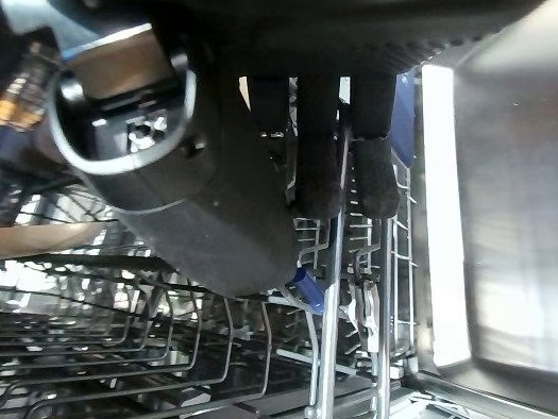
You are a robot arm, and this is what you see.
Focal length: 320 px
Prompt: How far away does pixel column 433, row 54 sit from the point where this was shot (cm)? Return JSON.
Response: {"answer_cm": 7.2}

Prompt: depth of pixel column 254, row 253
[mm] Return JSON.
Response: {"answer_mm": 94}

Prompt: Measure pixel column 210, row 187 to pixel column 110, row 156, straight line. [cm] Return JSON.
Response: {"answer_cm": 1.9}

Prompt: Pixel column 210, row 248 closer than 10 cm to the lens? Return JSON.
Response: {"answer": true}

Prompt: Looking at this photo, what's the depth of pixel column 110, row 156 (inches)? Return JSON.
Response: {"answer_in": 2.4}

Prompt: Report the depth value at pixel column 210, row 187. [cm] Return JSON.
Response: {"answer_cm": 6.4}

